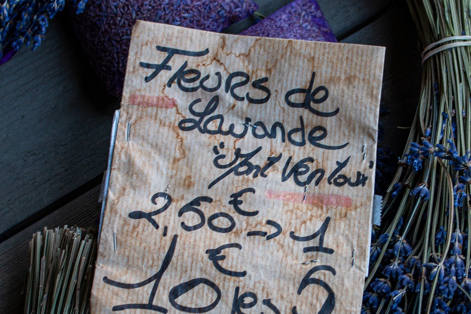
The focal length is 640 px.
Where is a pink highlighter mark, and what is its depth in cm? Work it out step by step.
Location: (311, 198)
Edges: (266, 194), (352, 202)
Apparent span = √((352 − 266)² + (202 − 194)²) = 86 px
Real span ≈ 3.9 cm
Distance from the camera = focal length × real span / apparent span = 640 × 3.9 / 86 = 29.0 cm
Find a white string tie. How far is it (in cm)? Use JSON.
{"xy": [458, 43], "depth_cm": 32.7}
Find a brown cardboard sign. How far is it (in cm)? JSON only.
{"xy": [242, 187], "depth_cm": 29.1}
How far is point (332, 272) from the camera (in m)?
0.283
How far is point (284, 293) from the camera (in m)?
0.283
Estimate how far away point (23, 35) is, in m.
0.340
